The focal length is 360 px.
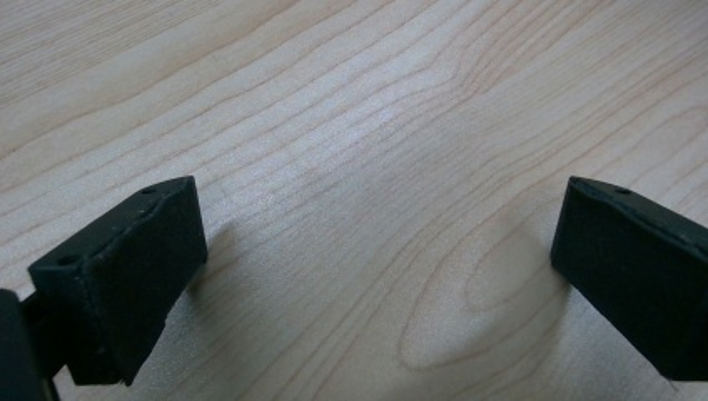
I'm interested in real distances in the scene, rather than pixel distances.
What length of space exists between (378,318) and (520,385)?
0.120 feet

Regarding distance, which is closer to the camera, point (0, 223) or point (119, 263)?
point (119, 263)

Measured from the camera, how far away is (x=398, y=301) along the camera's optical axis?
9.2 cm

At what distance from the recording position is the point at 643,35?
128 millimetres

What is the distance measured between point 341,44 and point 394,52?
1.8 centimetres

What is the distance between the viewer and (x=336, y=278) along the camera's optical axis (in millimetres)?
94

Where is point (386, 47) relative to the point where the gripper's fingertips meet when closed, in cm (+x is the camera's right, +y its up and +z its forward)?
(0.1, 5.4, 1.2)

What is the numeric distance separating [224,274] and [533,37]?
128mm

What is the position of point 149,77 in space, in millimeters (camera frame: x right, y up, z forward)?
(-66, 40, 116)

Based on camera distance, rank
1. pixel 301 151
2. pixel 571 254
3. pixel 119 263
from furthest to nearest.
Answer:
pixel 301 151, pixel 571 254, pixel 119 263

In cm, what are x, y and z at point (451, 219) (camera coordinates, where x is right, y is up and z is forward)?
(2.7, -0.5, 10.1)

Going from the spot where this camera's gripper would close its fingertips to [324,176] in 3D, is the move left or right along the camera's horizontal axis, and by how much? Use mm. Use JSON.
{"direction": "left", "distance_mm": 18}

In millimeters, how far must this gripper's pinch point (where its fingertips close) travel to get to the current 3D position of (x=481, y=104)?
45

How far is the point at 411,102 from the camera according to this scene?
11.5 cm

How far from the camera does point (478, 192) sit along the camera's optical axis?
104 mm

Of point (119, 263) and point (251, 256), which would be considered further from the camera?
point (251, 256)

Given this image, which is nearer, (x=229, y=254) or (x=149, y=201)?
(x=149, y=201)

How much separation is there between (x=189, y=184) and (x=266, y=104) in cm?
4.4

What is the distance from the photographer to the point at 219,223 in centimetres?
9.9

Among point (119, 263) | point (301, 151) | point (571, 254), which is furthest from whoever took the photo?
point (301, 151)

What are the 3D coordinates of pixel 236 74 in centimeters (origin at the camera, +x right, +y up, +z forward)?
(-3.8, 4.1, 11.7)

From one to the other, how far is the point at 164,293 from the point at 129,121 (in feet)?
0.217

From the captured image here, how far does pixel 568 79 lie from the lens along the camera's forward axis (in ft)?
0.394

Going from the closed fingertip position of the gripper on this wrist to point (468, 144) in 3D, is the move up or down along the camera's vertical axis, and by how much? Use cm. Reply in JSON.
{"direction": "up", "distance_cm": 1.9}

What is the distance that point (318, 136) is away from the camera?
0.110 m

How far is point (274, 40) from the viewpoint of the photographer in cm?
12.3

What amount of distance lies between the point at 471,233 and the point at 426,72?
5.6 centimetres
